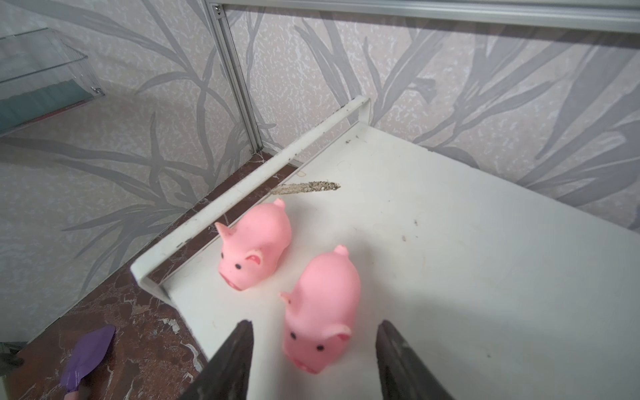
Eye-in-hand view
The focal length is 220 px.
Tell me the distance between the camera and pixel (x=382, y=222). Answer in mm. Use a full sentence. From the look of it, pixel (x=382, y=222) is 145 millimetres from the camera.
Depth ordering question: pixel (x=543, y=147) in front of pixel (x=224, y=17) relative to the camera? Yes
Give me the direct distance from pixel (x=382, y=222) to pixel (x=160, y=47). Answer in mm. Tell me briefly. The straight-line distance between pixel (x=382, y=222) and pixel (x=160, y=47) is 611 millimetres.
